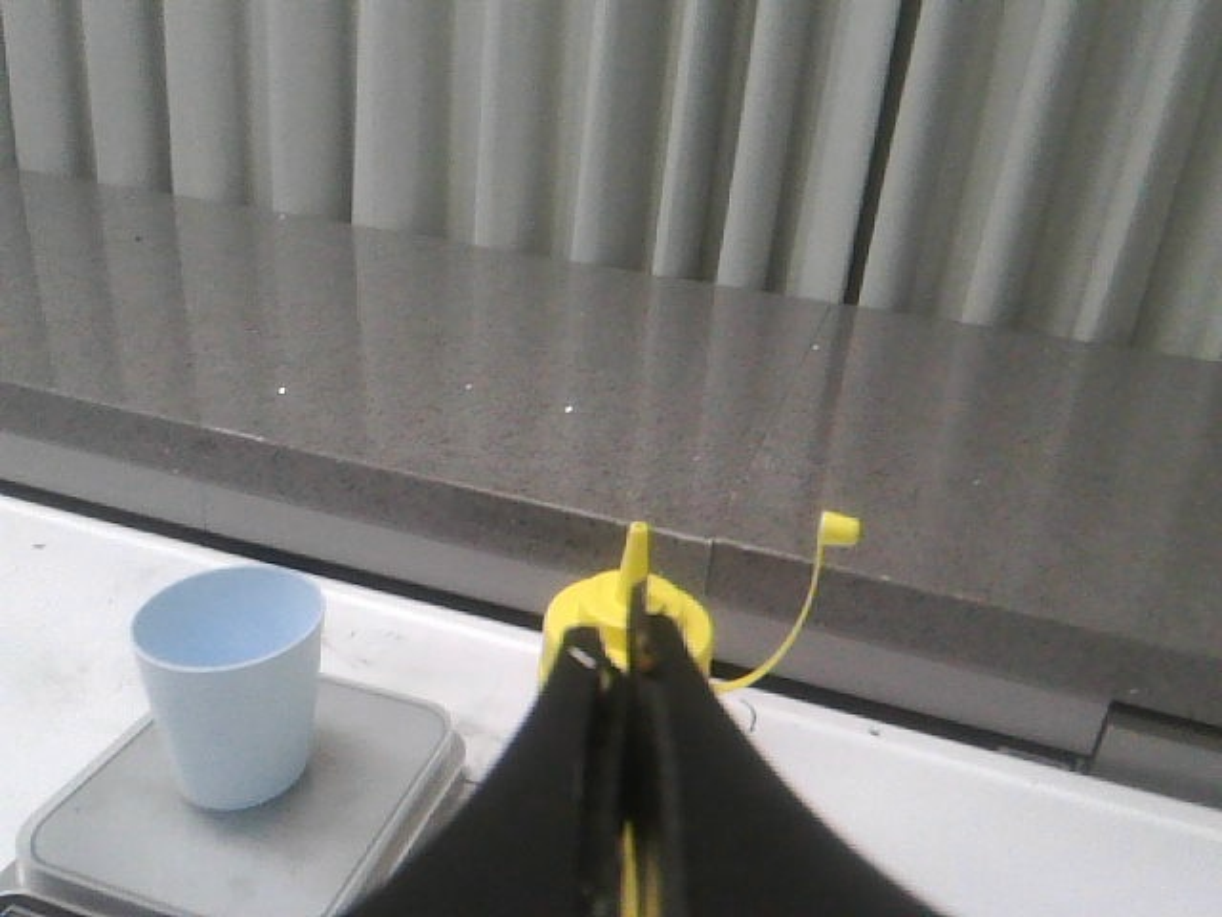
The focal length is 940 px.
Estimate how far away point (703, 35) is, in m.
1.006
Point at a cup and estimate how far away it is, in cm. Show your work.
Location: (226, 640)
Edge pixels: (216, 569), (270, 798)
Span in the image = √((270 - 216)² + (798 - 569)²) = 235 px
True span ≈ 10.1 cm
Depth = focal length · true span / span in the image = 940 · 10.1 / 235 = 40.4 cm
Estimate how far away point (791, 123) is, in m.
1.037
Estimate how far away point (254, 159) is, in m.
1.256
